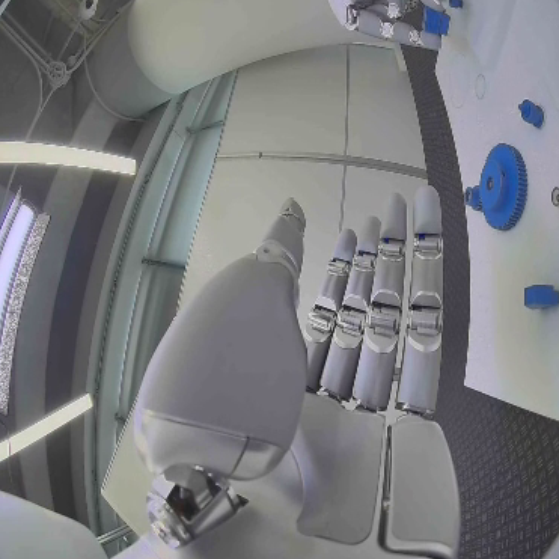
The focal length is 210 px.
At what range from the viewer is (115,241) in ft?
4.056

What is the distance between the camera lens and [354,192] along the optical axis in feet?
3.079

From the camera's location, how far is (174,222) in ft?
5.144

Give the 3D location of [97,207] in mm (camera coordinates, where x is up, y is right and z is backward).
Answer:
(481, -1529, -1256)

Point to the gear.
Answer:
(500,184)

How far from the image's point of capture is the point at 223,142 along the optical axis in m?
1.203

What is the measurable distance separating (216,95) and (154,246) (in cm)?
134.9

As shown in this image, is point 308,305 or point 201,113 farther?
point 201,113

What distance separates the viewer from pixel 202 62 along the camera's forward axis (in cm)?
111.3

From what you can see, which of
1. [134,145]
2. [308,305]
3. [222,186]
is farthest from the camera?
[134,145]

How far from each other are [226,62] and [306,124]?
803 millimetres

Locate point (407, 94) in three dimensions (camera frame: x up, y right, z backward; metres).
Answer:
(0.927, 0.807, -0.921)

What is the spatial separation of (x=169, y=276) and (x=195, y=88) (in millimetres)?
1569

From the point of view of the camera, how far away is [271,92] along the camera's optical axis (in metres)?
1.165

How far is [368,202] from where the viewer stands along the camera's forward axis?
0.914m

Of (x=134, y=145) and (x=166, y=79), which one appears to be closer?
(x=166, y=79)

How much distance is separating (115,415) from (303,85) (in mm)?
2551

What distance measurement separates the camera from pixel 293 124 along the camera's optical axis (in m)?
1.085
